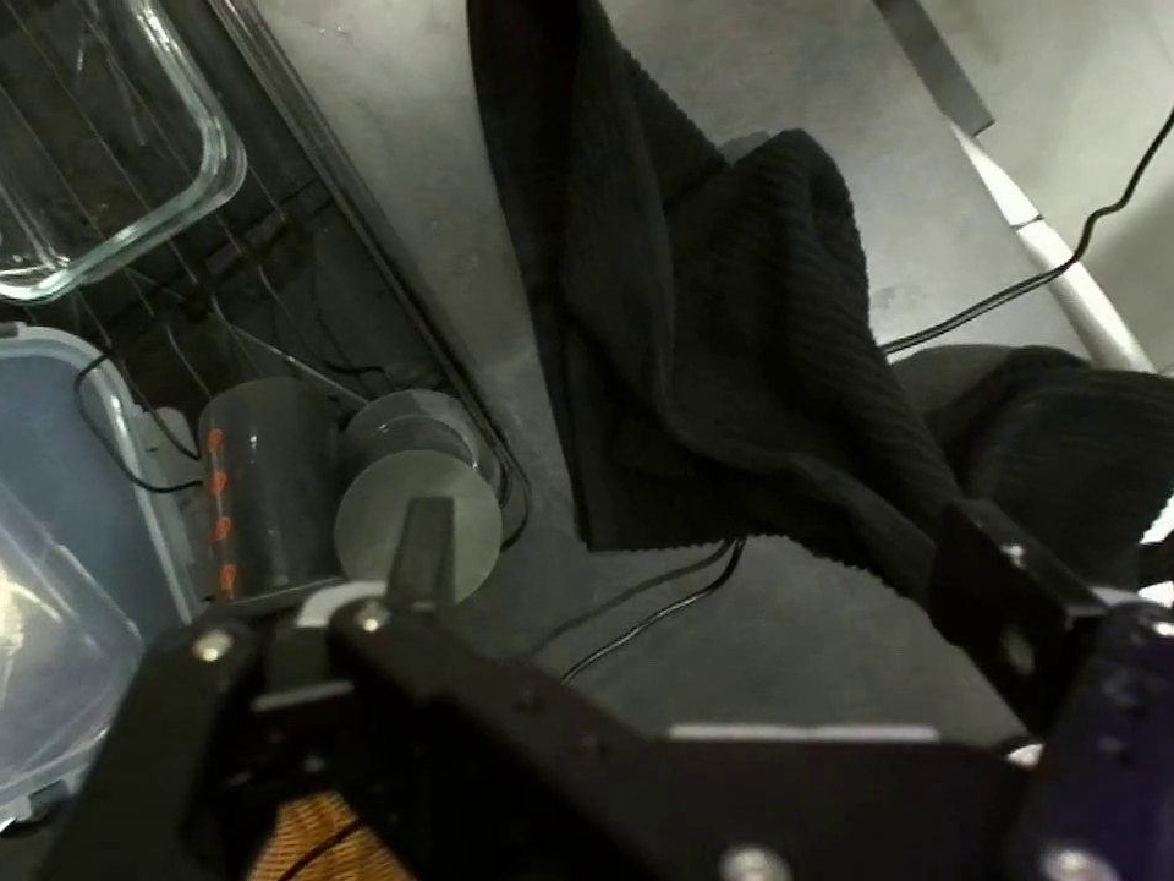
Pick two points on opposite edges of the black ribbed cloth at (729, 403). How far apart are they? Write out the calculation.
Physical span ~ 20.4 cm
Endpoints: (637, 549), (853, 209)
Span in the image = sqrt((853 - 637)**2 + (549 - 209)**2) = 403 px
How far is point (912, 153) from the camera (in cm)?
46.3
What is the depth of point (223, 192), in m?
0.403
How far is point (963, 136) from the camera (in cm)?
47.4
